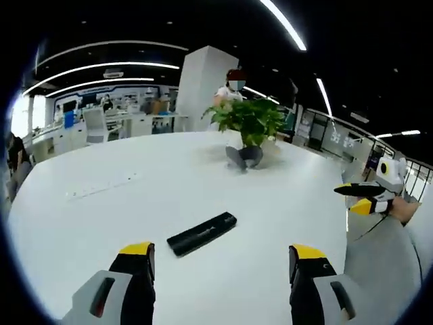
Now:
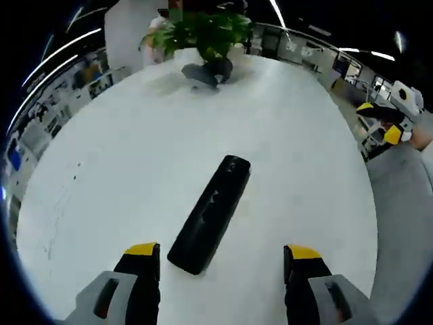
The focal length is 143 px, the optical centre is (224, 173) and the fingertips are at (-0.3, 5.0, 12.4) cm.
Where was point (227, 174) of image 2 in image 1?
[223, 221]
